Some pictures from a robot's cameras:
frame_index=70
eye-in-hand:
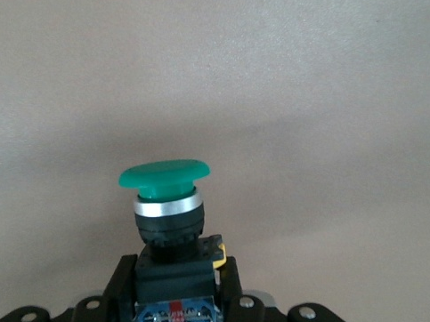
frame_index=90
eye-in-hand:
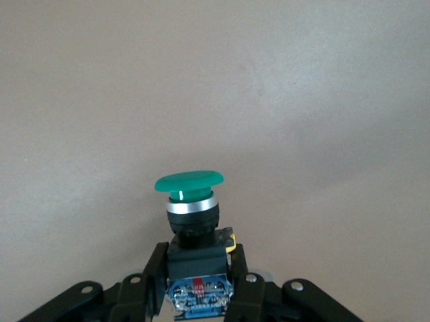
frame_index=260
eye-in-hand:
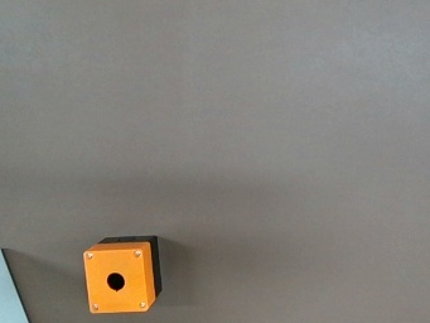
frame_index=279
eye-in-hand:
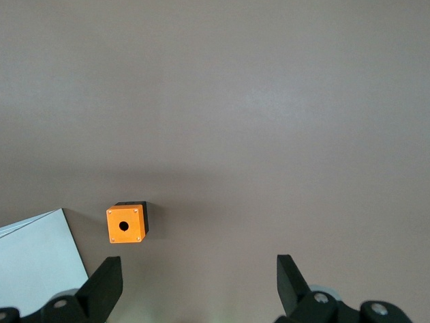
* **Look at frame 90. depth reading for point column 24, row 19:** 27.5 cm.
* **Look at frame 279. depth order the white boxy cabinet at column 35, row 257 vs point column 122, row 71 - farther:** Point column 122, row 71.
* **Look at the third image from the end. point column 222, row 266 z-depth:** 13.8 cm.
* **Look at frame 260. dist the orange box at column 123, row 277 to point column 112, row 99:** 22.3 cm.
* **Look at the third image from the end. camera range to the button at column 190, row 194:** 14.4 cm.
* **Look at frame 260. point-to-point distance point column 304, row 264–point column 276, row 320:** 8.7 cm.
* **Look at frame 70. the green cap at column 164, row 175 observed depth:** 14.2 cm.
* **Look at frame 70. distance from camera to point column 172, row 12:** 20.7 cm.
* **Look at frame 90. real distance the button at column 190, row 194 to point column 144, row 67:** 18.8 cm.
